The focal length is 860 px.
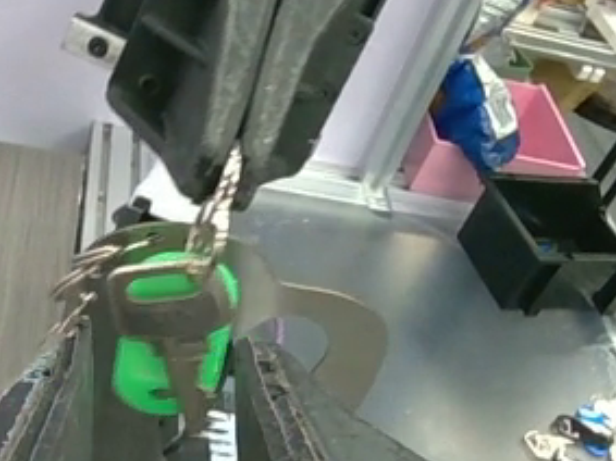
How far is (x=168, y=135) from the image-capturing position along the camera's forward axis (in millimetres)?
199

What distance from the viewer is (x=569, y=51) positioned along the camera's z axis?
1332 mm

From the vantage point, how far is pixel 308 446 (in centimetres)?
9.2

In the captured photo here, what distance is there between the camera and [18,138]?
0.828 m

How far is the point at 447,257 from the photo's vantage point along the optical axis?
34.00 inches

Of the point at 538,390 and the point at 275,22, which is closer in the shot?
the point at 275,22

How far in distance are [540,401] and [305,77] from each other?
1.913ft

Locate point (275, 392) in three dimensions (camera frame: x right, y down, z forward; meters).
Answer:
(-0.004, 0.021, 0.110)

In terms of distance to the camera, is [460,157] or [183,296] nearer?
[183,296]

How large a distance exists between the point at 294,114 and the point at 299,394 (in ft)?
0.454

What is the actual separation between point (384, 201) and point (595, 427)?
0.301 metres

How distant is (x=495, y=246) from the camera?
32.77 inches

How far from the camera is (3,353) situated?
598 mm

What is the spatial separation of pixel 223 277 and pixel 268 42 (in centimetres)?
5.5

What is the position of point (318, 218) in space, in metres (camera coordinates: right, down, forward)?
(0.009, -0.011, 0.847)

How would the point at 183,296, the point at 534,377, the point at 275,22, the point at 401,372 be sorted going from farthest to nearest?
1. the point at 534,377
2. the point at 401,372
3. the point at 275,22
4. the point at 183,296

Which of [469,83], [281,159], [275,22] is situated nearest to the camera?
[275,22]

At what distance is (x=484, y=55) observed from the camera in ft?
3.057

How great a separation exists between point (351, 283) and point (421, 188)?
0.189m

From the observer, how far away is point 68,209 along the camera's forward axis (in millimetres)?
739

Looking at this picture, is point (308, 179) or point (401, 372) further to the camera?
point (308, 179)

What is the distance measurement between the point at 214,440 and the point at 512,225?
0.352 metres

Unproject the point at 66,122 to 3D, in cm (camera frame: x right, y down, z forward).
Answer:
(-24.0, -10.7, 82.9)
